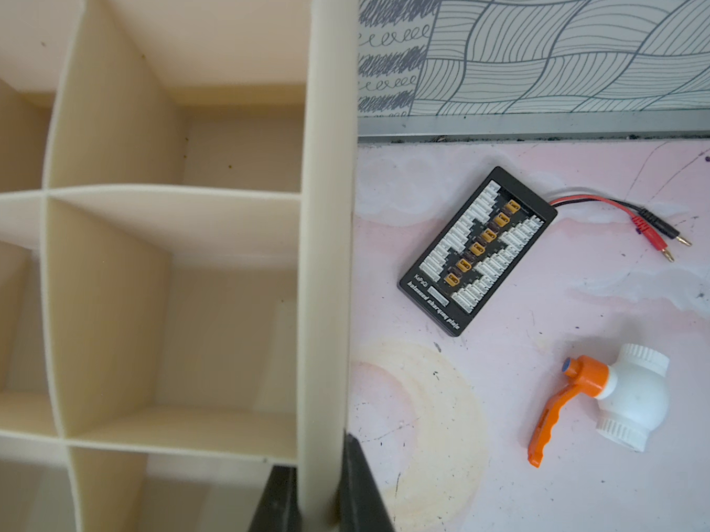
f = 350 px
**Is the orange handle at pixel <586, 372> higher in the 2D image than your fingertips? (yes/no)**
yes

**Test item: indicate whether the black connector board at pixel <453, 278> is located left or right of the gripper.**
right

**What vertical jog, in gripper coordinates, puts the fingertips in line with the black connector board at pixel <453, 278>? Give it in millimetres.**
down by 67 millimetres

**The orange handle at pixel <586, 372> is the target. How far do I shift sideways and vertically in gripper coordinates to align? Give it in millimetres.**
right by 221 millimetres and down by 117 millimetres

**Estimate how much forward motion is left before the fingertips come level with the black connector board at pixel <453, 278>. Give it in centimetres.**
about 21.7 centimetres

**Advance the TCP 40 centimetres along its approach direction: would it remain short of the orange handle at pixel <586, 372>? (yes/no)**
no

